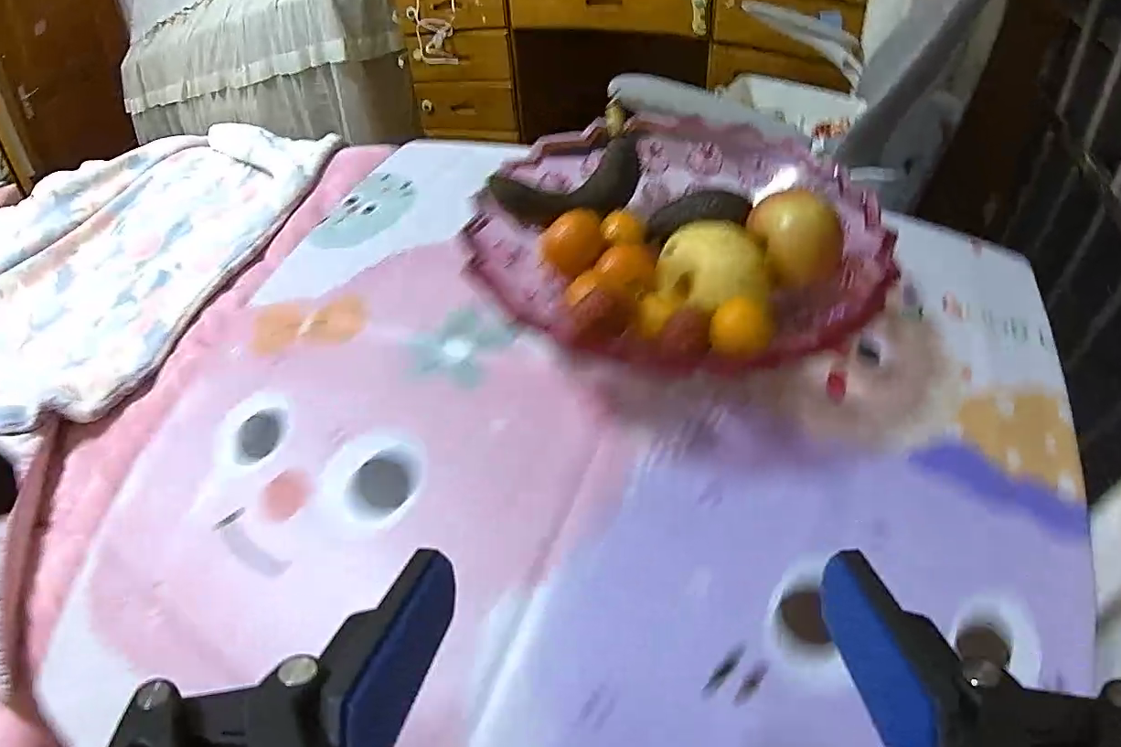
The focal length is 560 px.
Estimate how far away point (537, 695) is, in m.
0.23
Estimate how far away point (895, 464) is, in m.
0.31
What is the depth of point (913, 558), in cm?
27.2
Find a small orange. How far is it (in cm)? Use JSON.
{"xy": [571, 244], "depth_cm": 33.8}
